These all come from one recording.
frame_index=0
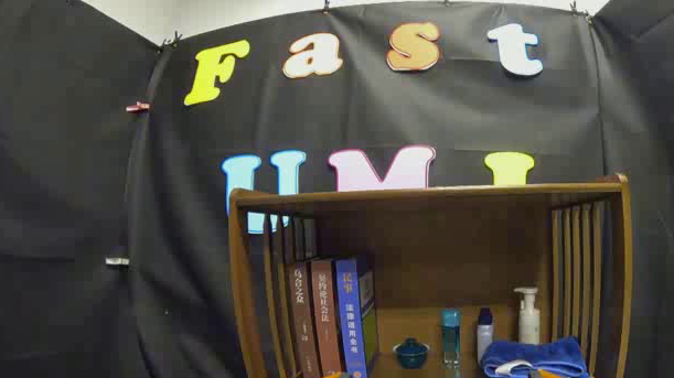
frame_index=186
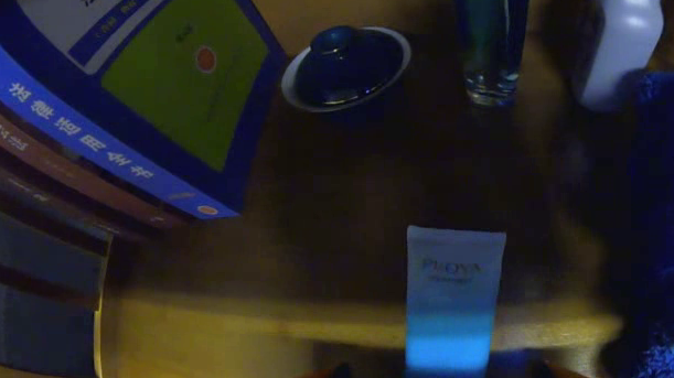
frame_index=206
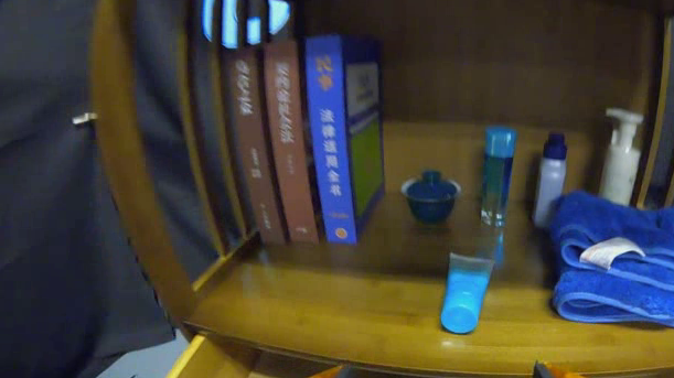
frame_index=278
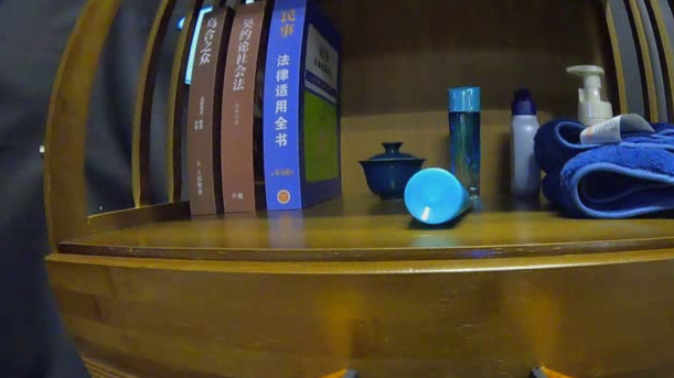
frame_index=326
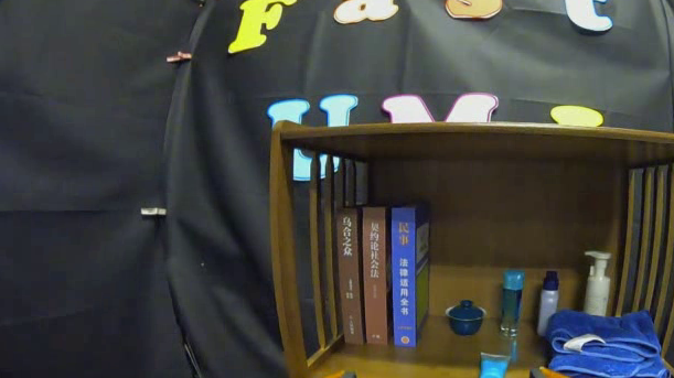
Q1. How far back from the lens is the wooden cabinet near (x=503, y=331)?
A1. About 0.58 m.

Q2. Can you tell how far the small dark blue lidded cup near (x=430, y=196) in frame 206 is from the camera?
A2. About 0.46 m.

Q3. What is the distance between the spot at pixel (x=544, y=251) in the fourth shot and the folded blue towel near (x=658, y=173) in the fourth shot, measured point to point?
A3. About 0.12 m.

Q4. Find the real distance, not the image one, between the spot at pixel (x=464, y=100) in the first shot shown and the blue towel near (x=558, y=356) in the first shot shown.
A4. About 1.07 m.

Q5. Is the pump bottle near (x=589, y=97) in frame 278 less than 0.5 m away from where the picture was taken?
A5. Yes.

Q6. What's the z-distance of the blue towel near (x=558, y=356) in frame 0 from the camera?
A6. About 0.55 m.

